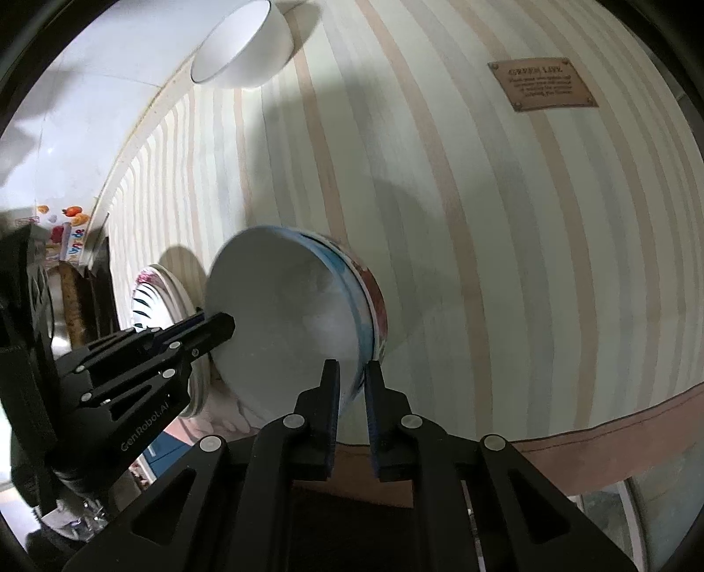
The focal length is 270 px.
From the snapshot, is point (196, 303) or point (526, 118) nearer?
point (526, 118)

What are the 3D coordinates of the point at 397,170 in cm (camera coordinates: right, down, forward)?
(3.1, -8.5, 16.5)

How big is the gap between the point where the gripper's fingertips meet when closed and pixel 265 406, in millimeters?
75

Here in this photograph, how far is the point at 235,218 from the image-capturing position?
235 millimetres

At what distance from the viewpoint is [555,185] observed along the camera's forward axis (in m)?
0.121

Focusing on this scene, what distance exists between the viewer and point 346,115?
0.172m

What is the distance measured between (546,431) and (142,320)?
47.8 centimetres

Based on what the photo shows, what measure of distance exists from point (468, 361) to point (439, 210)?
0.324ft

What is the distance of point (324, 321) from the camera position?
0.169 meters

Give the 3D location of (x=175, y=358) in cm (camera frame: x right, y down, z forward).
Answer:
(-8.9, 3.0, 11.6)

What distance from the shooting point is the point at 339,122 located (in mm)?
175

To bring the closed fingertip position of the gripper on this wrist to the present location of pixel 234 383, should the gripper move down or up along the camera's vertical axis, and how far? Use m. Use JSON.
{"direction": "down", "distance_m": 0.020}

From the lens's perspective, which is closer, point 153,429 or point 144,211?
point 153,429

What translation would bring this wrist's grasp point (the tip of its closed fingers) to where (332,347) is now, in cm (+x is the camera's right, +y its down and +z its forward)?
(-1.2, -0.7, 3.8)

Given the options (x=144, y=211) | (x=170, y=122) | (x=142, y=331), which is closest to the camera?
(x=142, y=331)

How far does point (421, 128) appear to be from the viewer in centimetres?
15.2

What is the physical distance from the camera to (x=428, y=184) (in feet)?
0.518

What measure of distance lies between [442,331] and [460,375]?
3.4 centimetres

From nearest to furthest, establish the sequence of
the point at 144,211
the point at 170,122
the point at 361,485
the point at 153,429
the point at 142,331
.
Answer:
the point at 153,429 < the point at 142,331 < the point at 361,485 < the point at 170,122 < the point at 144,211

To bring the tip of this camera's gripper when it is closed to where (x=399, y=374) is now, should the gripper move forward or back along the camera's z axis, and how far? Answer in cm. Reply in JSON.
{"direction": "forward", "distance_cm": 5.9}

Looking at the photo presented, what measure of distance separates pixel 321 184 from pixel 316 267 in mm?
69

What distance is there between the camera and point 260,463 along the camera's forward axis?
0.055 metres

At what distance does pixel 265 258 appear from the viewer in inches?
6.12

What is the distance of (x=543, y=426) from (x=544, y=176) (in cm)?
16.9

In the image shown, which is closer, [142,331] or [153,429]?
[153,429]

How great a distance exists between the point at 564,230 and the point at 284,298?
183 millimetres

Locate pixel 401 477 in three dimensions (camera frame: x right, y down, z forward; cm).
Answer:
(1.4, 4.9, 6.3)
